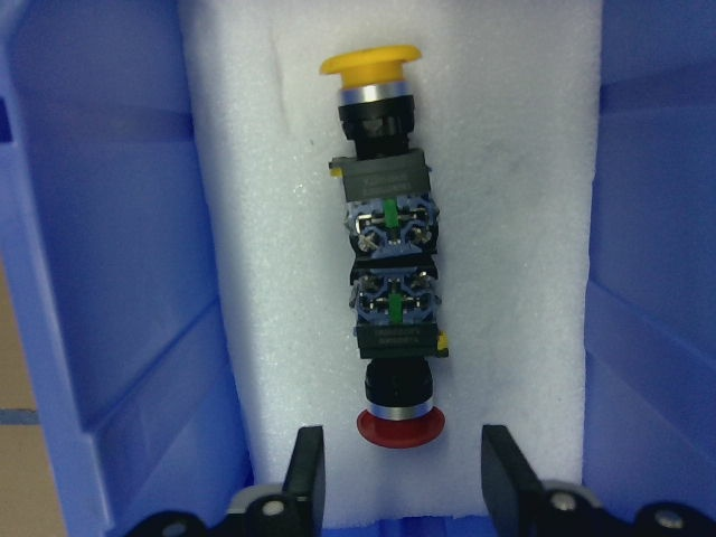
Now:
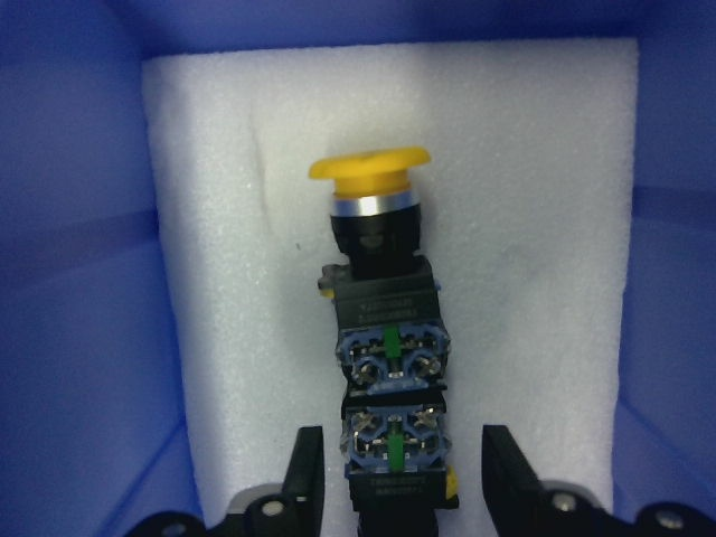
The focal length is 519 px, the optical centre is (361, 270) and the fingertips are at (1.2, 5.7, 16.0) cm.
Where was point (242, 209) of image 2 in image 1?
[264, 111]
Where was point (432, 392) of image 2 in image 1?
[424, 256]
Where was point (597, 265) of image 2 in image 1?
[570, 158]
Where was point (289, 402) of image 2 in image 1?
[306, 279]
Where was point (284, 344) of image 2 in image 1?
[302, 228]
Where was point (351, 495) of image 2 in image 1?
[359, 345]
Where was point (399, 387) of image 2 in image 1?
[397, 252]
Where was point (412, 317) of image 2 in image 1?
[407, 190]
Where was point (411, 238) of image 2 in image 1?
[406, 122]
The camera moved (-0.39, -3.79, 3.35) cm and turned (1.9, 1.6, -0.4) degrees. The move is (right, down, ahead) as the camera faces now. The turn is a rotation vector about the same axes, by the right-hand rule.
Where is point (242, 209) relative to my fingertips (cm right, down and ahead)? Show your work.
Same point in image 1: (264, 111)
Lens distortion: small
Without the rotation = (264, 111) rotated by (-1.9, -1.6, 0.4) degrees = (251, 128)
Shift in y = 128 - 209 = -81 px
Pixels from centre = 128 - 270 = -142 px
Depth = (focal length · move down - pixels from centre · move ahead) / shift = (519 · (-3.79) - (-142) · 3.35) / (-81) = (-1967.01 - (-475.7)) / (-81) = -1491.31 / (-81) = 18.4 cm
Right of the camera = (x - centre x) · depth / focal length = (242 - 361) · 18.4 / 519 = -4.2 cm
Down from the camera = (y - centre y) · depth / focal length = (209 - 270) · 18.4 / 519 = -2.2 cm
From the fingertips = (right, down, depth) - fingertips = (-4.2, -2.2, 18.4) - (1.2, 5.7, 16.0) = (-5.4, -7.9, 2.4) cm
Between the fingers? no
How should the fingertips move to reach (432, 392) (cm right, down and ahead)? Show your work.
Same point in image 1: (424, 256)
Lens distortion: small
Without the rotation = (424, 256) rotated by (-1.9, -1.6, 0.4) degrees = (409, 274)
Shift in y = 274 - 392 = -118 px
Pixels from centre = 274 - 270 = 4 px
Depth = (focal length · move down - pixels from centre · move ahead) / shift = (519 · (-3.79) - 4 · 3.35) / (-118) = (-1967.01 - 13.4) / (-118) = -1980.41 / (-118) = 16.8 cm
Right of the camera = (x - centre x) · depth / focal length = (432 - 361) · 16.8 / 519 = 2.3 cm
Down from the camera = (y - centre y) · depth / focal length = (392 - 270) · 16.8 / 519 = 3.9 cm
From the fingertips = (right, down, depth) - fingertips = (2.3, 3.9, 16.8) - (1.2, 5.7, 16.0) = (1.1, -1.8, 0.8) cm
Between the fingers? maybe
